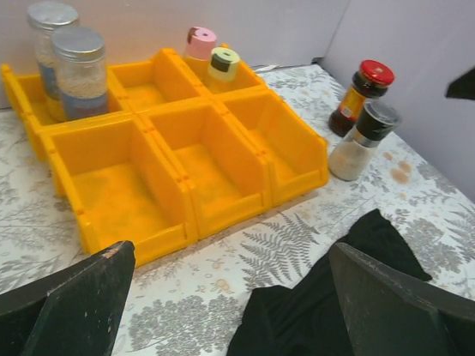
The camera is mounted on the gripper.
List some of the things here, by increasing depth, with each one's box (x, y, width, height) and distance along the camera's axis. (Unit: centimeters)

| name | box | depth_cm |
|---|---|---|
| glass jar | [51, 27, 57, 93] | 36.9 |
| glass jar | [27, 1, 52, 121] | 39.0 |
| yellow plastic bin | [44, 115, 153, 151] | 45.8 |
| yellow plastic bin | [1, 64, 128, 96] | 49.3 |
| yellow plastic bin | [140, 101, 131, 137] | 51.6 |
| glass jar | [204, 47, 36, 47] | 52.3 |
| bottle with pink cap | [183, 27, 34, 53] | 54.0 |
| yellow plastic bin | [218, 90, 111, 116] | 55.6 |
| glass jar | [328, 100, 73, 81] | 56.0 |
| jar with red lid | [328, 60, 66, 76] | 57.4 |
| yellow plastic bin | [109, 49, 92, 63] | 57.9 |

